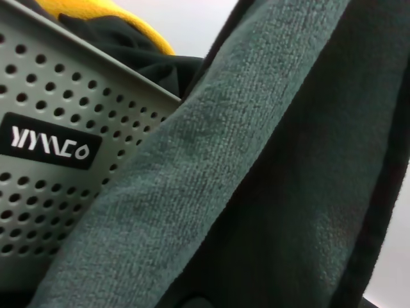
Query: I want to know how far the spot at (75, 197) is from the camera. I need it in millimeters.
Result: The depth is 243 mm.
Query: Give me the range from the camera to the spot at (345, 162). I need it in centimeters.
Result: It's 12.4 cm away.
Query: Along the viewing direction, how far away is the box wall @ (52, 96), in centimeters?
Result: Roughly 20.0 cm from the viewpoint.
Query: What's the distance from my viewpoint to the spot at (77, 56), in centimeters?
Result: Roughly 19.4 cm from the viewpoint.
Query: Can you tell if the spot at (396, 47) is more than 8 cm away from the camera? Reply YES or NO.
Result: YES
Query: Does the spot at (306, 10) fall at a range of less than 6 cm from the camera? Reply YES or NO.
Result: NO
